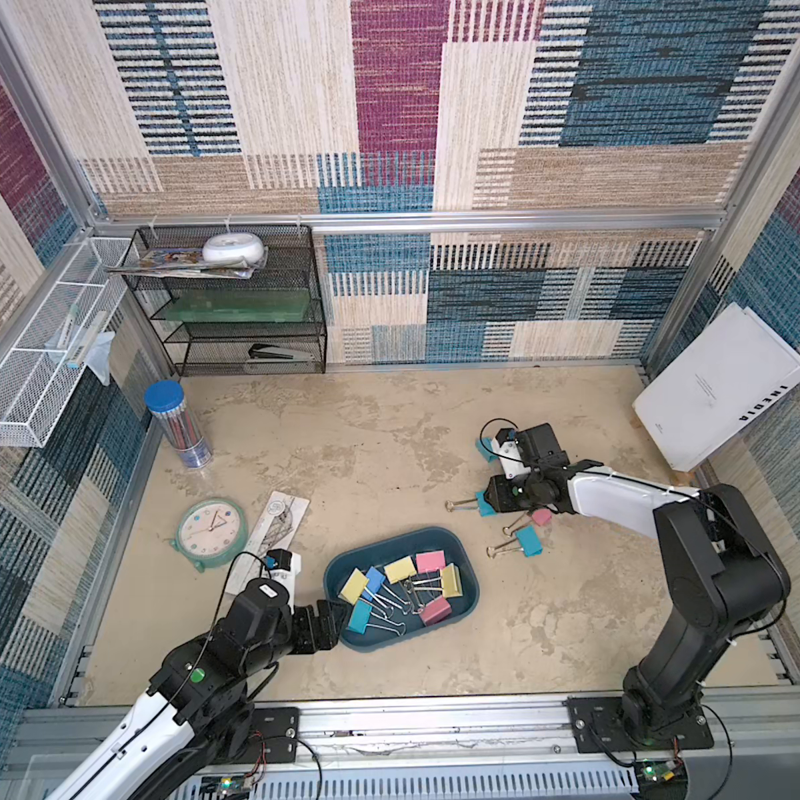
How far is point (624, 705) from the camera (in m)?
0.684
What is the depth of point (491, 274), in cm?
108.1
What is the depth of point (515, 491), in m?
0.854
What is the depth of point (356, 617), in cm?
83.9
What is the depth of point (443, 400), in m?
1.165
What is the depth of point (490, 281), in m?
1.096
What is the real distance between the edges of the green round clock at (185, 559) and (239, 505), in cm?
13.0
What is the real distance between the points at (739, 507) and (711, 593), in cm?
9.8
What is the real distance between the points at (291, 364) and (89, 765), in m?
0.760
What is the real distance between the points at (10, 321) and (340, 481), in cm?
60.8
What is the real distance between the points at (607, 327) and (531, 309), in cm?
20.0
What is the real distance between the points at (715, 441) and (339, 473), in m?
0.703
